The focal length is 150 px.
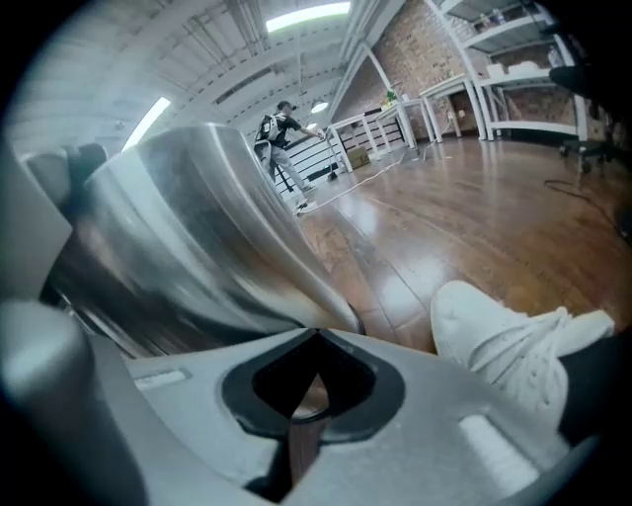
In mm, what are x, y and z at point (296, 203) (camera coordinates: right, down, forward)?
(-268, -639, 1808)

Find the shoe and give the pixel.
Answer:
[504, 337]

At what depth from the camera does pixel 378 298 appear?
10.38 inches

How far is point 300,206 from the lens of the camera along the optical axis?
1.139m

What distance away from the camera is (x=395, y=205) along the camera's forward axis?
0.534 m

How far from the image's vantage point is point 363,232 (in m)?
0.481

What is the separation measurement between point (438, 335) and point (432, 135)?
3119 millimetres

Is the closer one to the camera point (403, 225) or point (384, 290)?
point (384, 290)

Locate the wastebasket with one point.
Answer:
(189, 238)

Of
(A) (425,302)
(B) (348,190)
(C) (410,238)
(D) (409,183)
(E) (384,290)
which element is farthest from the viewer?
(B) (348,190)

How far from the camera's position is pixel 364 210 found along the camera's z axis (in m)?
0.631

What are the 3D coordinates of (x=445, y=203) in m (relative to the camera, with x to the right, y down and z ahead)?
(0.417, -0.165, 0.383)

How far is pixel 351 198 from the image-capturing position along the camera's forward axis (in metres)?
0.882

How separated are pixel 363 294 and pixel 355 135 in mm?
3426

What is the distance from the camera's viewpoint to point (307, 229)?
76.1cm

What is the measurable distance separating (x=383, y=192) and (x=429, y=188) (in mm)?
238

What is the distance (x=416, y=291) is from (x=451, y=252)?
0.409ft

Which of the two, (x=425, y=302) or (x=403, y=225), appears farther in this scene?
(x=403, y=225)

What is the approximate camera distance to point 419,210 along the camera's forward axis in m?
0.423
